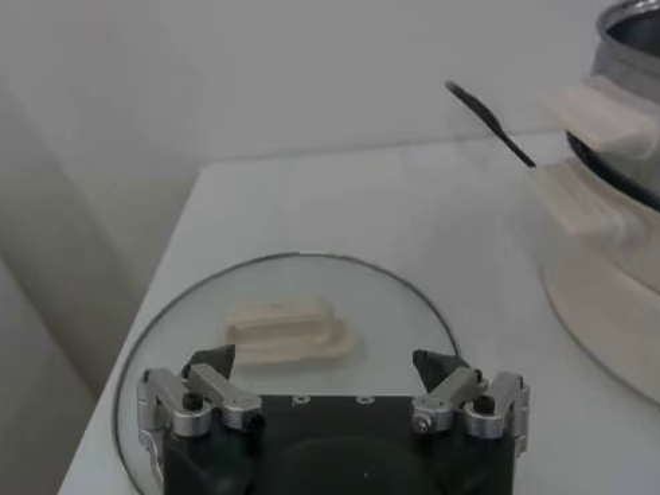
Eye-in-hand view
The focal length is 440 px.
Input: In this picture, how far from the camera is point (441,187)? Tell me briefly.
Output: The image puts point (441,187) at a depth of 0.573 m.
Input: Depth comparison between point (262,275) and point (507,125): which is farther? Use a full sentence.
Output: Of point (262,275) and point (507,125), the one farther from the camera is point (507,125).
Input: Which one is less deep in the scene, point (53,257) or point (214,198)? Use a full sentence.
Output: Of point (53,257) and point (214,198), the camera is closer to point (214,198).
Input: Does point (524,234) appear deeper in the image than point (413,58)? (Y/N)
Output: N
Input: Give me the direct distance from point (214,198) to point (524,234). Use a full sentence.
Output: Taking depth into account, point (214,198) and point (524,234) are 0.381 m apart.
